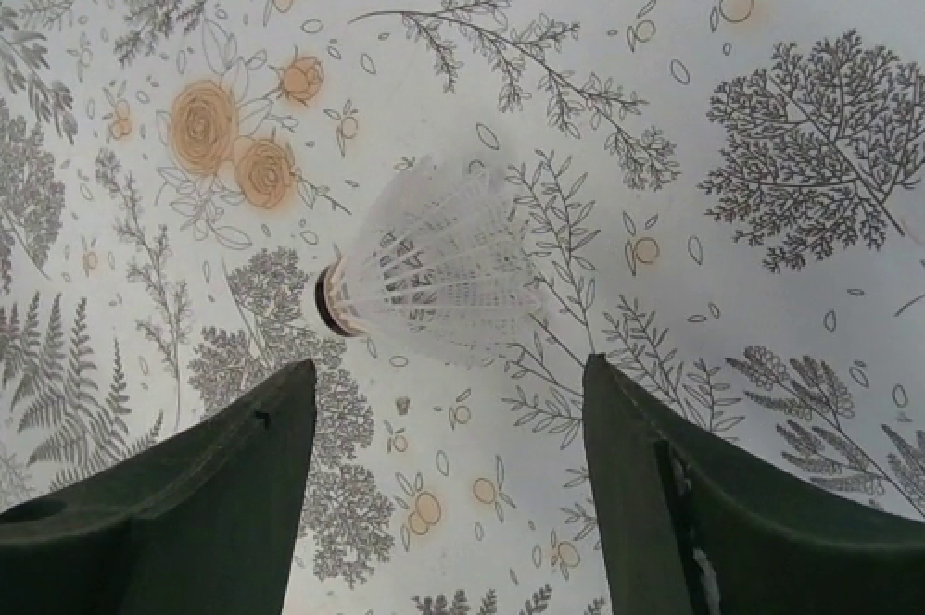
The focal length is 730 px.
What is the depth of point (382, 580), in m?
0.267
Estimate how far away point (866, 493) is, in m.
0.191
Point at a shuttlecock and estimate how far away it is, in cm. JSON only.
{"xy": [427, 275], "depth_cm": 25.2}
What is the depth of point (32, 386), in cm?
36.8
